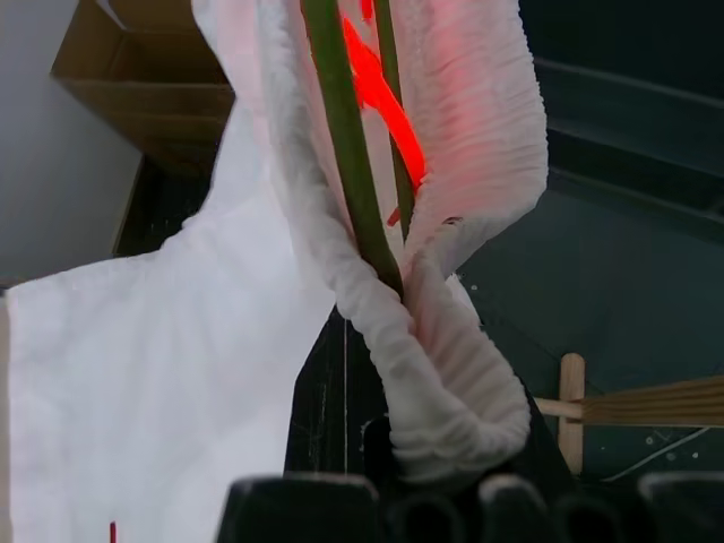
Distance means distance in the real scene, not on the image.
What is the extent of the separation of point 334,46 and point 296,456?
6.1 cm

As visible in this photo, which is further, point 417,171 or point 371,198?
point 417,171

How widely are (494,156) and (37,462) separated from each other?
281 millimetres

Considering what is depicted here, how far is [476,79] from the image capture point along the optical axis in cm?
11.8

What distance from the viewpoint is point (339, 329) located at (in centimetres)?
7.0

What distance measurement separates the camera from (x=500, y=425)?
63 mm

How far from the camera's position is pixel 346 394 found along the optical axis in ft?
0.209

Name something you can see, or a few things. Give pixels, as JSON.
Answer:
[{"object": "wire hanger", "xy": [345, 135]}]

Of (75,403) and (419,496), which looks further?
(75,403)

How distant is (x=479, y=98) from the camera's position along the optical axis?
117mm

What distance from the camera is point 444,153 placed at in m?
0.116

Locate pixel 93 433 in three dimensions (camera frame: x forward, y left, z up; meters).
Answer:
(0.241, 0.141, -0.091)

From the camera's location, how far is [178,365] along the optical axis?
23.9cm

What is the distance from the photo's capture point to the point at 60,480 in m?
0.238

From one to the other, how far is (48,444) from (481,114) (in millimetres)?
277

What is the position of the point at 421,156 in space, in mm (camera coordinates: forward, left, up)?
(118, -18, 29)

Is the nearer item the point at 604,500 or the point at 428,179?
the point at 604,500

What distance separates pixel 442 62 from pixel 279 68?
0.195ft
